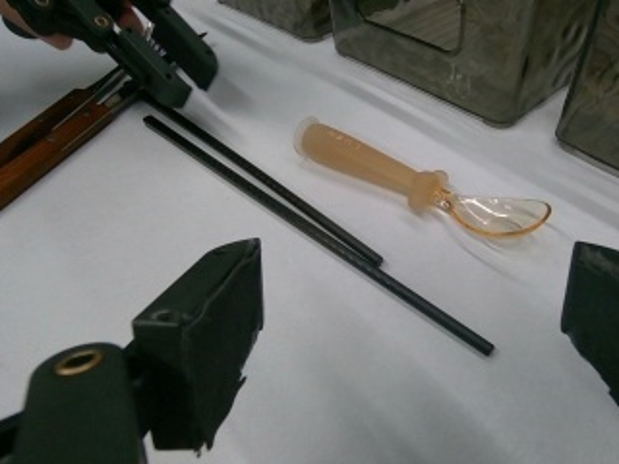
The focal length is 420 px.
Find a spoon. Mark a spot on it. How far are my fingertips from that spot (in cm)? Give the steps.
Where the fingertips would meet: at (404, 256), depth: about 11.2 cm
Spoon: at (492, 217), depth: about 18.7 cm
Forward = object depth - fingertip depth = 18.7 - 11.2 = 7.5 cm
Right of the fingertips: about 4.5 cm
Down from the fingertips: about -1.3 cm
Distance = sqrt(forward^2 + right^2 + down^2) = sqrt(7.5^2 + 4.5^2 + (-1.3)^2) = 8.8 cm
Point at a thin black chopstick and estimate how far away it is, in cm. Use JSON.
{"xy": [250, 188], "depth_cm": 20.9}
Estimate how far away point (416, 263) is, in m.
0.174
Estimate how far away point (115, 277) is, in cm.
18.1
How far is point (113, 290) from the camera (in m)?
0.176
